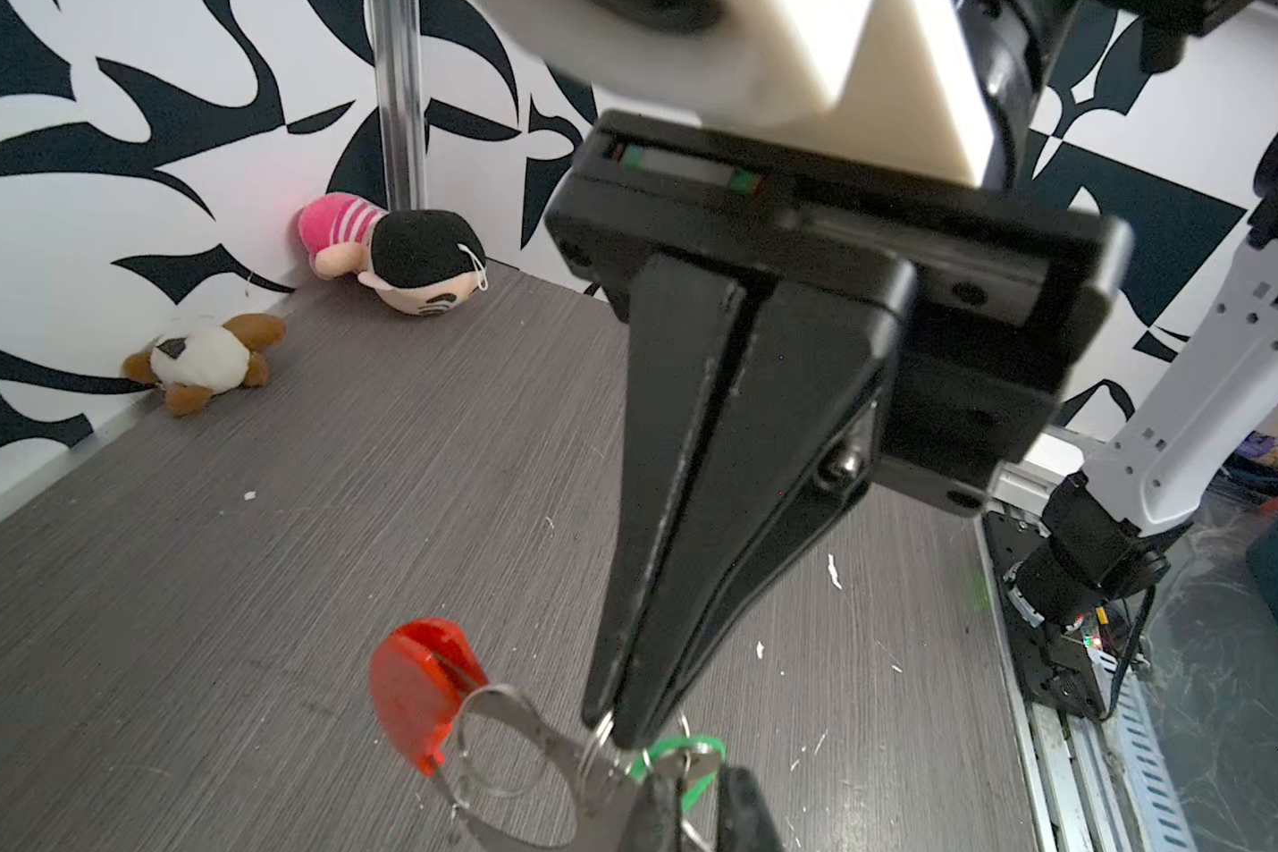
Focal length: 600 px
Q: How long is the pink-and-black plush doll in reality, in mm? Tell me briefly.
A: 180 millimetres.
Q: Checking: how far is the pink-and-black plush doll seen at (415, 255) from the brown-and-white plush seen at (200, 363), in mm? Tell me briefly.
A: Best guess: 191 millimetres.
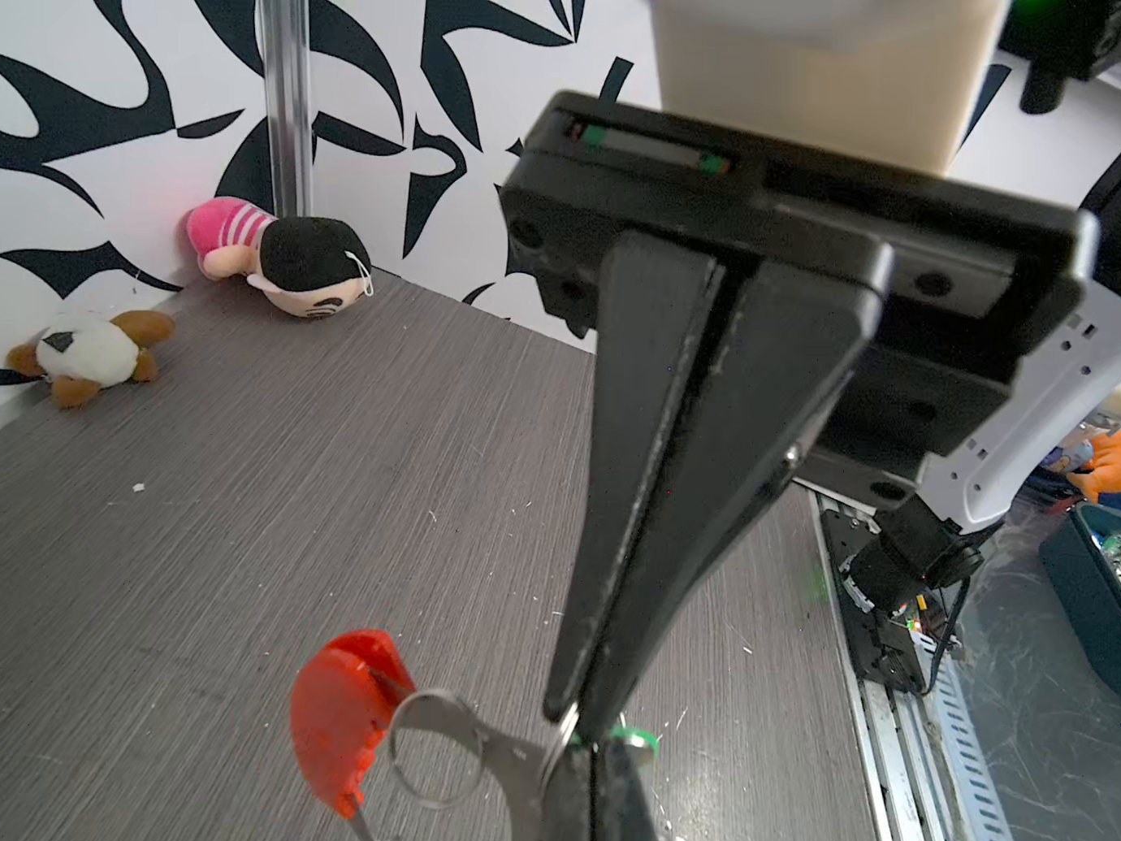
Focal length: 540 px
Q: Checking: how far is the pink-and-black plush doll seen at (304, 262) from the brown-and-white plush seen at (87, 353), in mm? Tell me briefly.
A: Best guess: 190 millimetres.
